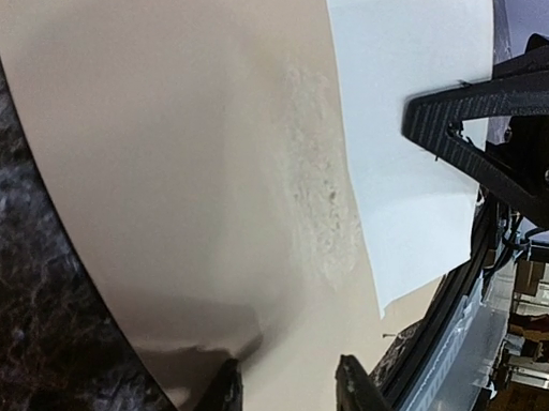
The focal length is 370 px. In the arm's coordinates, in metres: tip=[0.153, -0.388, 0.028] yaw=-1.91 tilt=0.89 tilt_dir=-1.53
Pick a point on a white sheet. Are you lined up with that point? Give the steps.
White sheet: at (410, 40)
Where the gripper would land if it went straight down: (257, 355)
Gap right in the image ≈ 0.049 m
Gap up in the image ≈ 0.096 m
Image right, in the arm's axes = (cos(yaw), sin(yaw)) = (cos(-1.91), sin(-1.91)) = (-0.333, -0.943)
Image up, in the arm's axes = (-sin(yaw), cos(yaw)) = (0.943, -0.333)
Move = gap right × image right + gap up × image up = 0.049 × (-0.333, -0.943) + 0.096 × (0.943, -0.333) = (0.074, -0.078) m
Goal = tip + move = (0.153, -0.388) + (0.074, -0.078) = (0.227, -0.466) m
Length of the move = √(0.074² + (-0.078)²) = 0.108 m
Lined up (within 0.02 m)? 0.108 ≥ 0.02, so no
